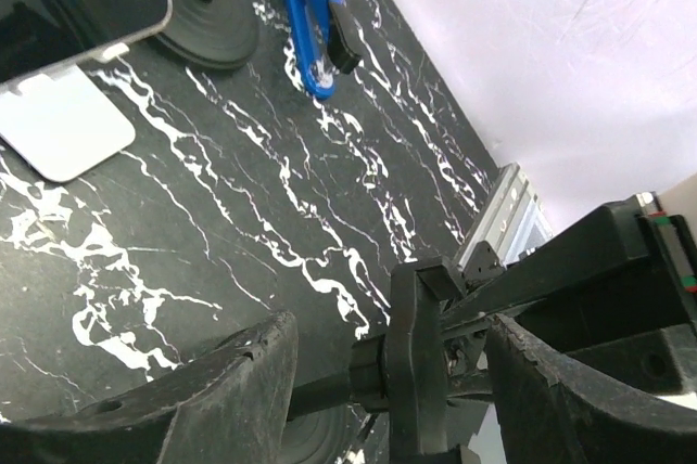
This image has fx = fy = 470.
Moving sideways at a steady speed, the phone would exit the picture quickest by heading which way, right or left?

Left

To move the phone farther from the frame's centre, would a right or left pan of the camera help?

Right

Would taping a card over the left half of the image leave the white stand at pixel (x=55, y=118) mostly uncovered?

No

